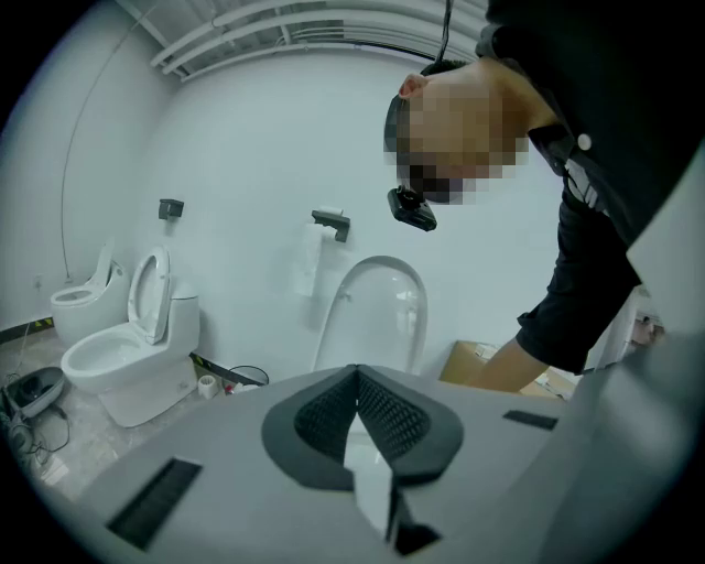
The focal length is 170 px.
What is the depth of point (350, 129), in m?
0.694
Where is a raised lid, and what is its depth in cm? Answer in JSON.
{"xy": [379, 313], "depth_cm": 59.1}
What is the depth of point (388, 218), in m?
0.754
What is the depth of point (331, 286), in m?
0.797
